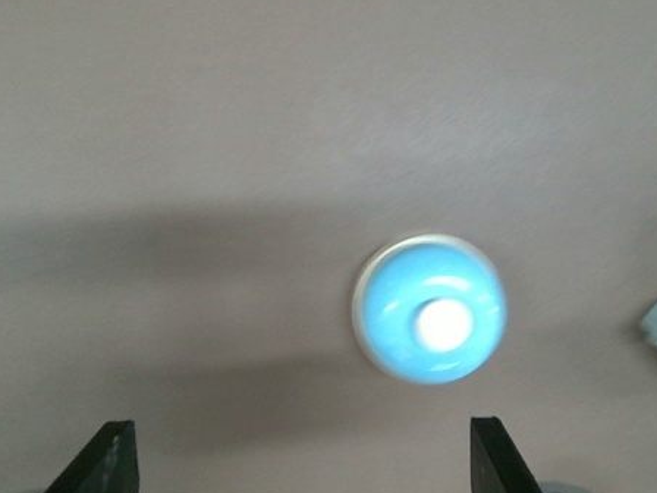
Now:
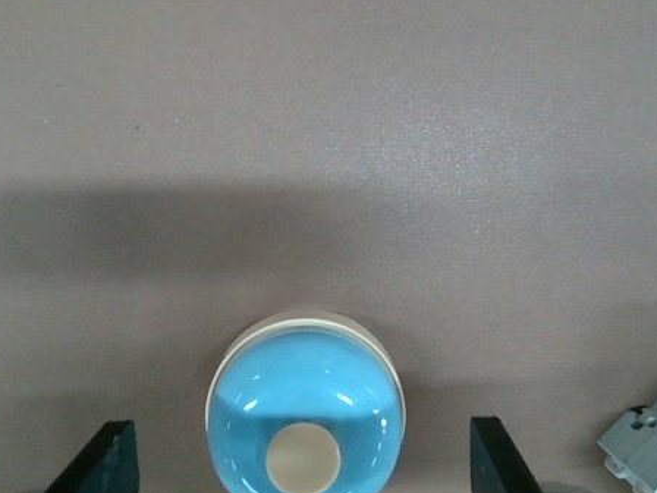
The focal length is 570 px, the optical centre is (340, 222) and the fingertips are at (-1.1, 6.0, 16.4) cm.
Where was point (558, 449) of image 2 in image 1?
[609, 330]
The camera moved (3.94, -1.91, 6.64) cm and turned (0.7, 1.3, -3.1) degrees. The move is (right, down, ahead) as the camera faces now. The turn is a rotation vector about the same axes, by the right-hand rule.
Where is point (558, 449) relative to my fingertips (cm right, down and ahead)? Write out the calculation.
Match in image 1: (609, 330)
Lens distortion: small
Corrected for the turn = (609, 330) rotated by (-0.7, -1.3, 3.1) degrees = (588, 350)
Parallax in y = 350 - 449 = -99 px
Pixels from centre = 350 - 222 = 128 px
Depth = (focal length * move down - pixels from centre * move ahead) / parallax = (570 * (-1.91) - 128 * 6.64) / (-99) = (-1088.7 - 849.92) / (-99) = -1938.62 / (-99) = 19.6 cm
Right of the camera = (x - centre x) * depth / focal length = (558 - 340) * 19.6 / 570 = 7.5 cm
Down from the camera = (y - centre y) * depth / focal length = (449 - 222) * 19.6 / 570 = 7.8 cm
From the fingertips = (right, down, depth) - fingertips = (7.5, 7.8, 19.6) - (-1.1, 6.0, 16.4) = (8.6, 1.8, 3.2) cm
Between the fingers? no
